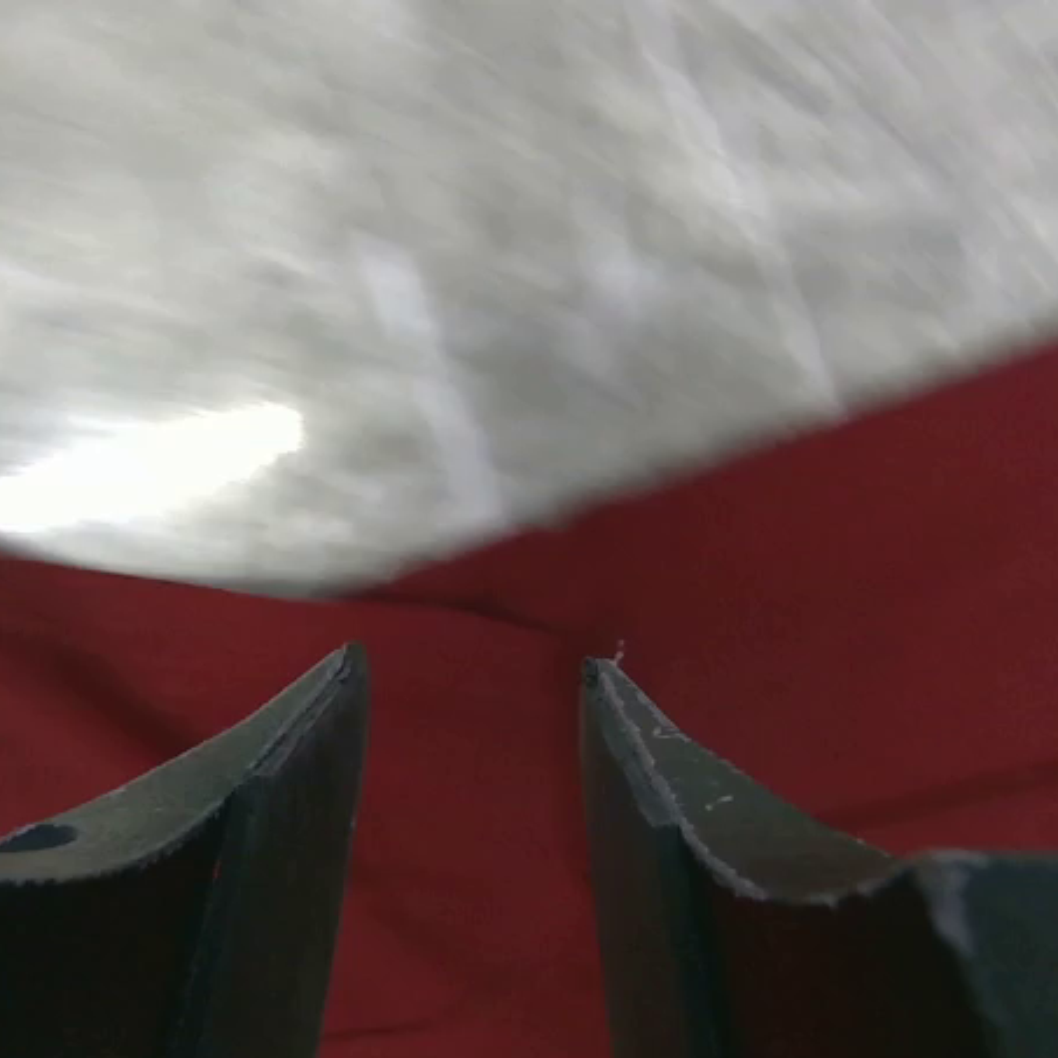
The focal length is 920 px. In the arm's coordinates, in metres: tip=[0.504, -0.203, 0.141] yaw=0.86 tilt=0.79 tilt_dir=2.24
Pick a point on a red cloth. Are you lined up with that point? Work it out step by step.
Red cloth: at (961, 617)
Where the gripper would land, going straight down: (416, 587)
Gap right in the picture: about 0.176 m
Gap up in the picture: about -0.013 m
Picture right, in the arm's axes = (cos(yaw), sin(yaw)) = (cos(0.86), sin(0.86)) = (0.652, 0.758)
Picture up, in the arm's axes = (-sin(yaw), cos(yaw)) = (-0.758, 0.652)
Move = gap right * picture right + gap up * picture up = 0.176 * (0.652, 0.758) + (-0.013) * (-0.758, 0.652) = (0.125, 0.125) m
New position = tip + move = (0.504, -0.203) + (0.125, 0.125) = (0.629, -0.078) m
Length of the move = sqrt(0.125^2 + 0.125^2) = 0.177 m
Lined up (within 0.02 m)? 0.177 >= 0.02, so no
